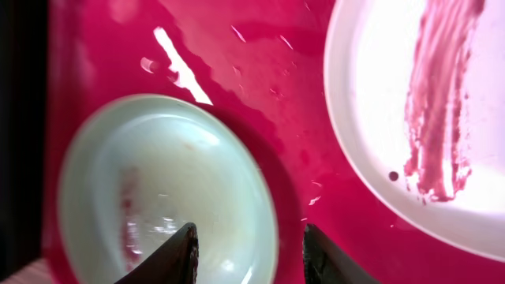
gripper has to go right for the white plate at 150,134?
nope
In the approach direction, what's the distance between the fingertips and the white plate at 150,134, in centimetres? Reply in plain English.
Ignoring sideways offset, the white plate at 150,134 is ahead of the fingertips along the gripper's pointing direction by 11.3 cm.
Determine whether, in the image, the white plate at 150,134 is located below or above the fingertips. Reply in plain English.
In the image, the white plate at 150,134 is above the fingertips.
